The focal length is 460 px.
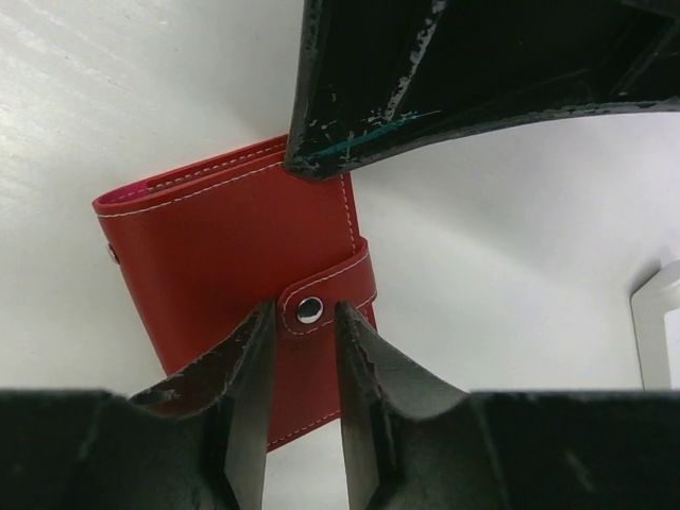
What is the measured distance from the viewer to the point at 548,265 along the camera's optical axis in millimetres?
240

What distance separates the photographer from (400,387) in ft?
0.260

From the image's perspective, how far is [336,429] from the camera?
21.0 cm

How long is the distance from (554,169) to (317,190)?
131 mm

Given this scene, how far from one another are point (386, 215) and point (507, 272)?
3.18 inches

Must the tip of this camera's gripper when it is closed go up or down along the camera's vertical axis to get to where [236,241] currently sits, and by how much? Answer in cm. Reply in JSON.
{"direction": "up", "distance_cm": 2.1}

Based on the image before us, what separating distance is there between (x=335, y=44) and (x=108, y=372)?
12.7 centimetres

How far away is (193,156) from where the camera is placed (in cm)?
14.1

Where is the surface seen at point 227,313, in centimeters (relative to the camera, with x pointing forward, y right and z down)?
(14.3, -3.5, 1.9)

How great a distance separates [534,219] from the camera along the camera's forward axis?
223 millimetres

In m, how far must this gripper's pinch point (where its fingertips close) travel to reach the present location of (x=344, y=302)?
0.013

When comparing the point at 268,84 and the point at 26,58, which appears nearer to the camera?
the point at 26,58

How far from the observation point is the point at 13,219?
12.3 cm

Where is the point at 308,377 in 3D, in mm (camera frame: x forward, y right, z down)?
(162, -11, 44)

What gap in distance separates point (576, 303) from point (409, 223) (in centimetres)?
13.3

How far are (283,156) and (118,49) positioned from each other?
54 mm

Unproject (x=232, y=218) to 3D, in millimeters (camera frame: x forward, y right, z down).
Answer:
(133, -32, -11)

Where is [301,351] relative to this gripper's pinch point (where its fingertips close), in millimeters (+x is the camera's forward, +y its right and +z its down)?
(9, -2, 16)

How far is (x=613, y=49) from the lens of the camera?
0.296 feet

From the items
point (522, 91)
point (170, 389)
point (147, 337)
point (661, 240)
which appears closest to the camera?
point (170, 389)

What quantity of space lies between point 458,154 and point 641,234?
5.86 inches

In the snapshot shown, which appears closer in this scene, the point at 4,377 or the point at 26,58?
the point at 26,58

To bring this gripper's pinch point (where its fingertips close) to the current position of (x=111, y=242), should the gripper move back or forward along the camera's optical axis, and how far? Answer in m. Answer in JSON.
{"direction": "back", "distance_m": 0.022}

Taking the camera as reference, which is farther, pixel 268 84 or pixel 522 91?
pixel 268 84

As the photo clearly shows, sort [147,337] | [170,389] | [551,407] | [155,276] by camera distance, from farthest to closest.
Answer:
[147,337] > [155,276] > [170,389] > [551,407]

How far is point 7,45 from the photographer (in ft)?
0.362

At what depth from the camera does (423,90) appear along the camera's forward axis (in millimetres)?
106
